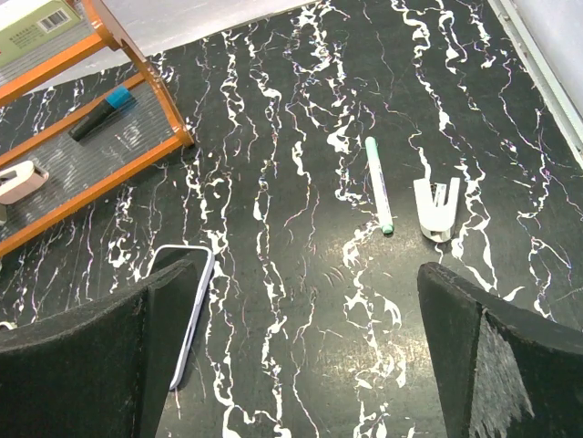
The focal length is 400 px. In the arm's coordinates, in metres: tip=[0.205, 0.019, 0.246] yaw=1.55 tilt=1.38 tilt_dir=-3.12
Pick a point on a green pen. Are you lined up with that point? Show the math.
Green pen: at (379, 182)
Spot straight below the gripper: (383, 367)
Gap right in the image ≈ 0.012 m
Gap up in the image ≈ 0.189 m
Image right, in the arm's axes = (cos(yaw), sin(yaw)) = (cos(1.55), sin(1.55)) = (0.021, 1.000)
Image up, in the arm's axes = (-sin(yaw), cos(yaw)) = (-1.000, 0.021)
Move = gap right · image right + gap up · image up = 0.012 · (0.021, 1.000) + 0.189 · (-1.000, 0.021) = (-0.189, 0.016) m
Goal = tip + move = (0.205, 0.019) + (-0.189, 0.016) = (0.016, 0.035) m
Length of the move = √((-0.189)² + 0.016²) = 0.190 m
Lined up (within 0.02 m)? 0.190 ≥ 0.02, so no
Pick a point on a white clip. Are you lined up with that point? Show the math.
White clip: at (437, 208)
Spot straight below the gripper: (383, 367)
Gap right in the image ≈ 0.067 m
Gap up in the image ≈ 0.138 m
Image right, in the arm's axes = (cos(yaw), sin(yaw)) = (cos(1.55), sin(1.55)) = (0.021, 1.000)
Image up, in the arm's axes = (-sin(yaw), cos(yaw)) = (-1.000, 0.021)
Move = gap right · image right + gap up · image up = 0.067 · (0.021, 1.000) + 0.138 · (-1.000, 0.021) = (-0.137, 0.070) m
Goal = tip + move = (0.205, 0.019) + (-0.137, 0.070) = (0.068, 0.089) m
Length of the move = √((-0.137)² + 0.070²) = 0.154 m
Lined up (within 0.02 m)? 0.154 ≥ 0.02, so no
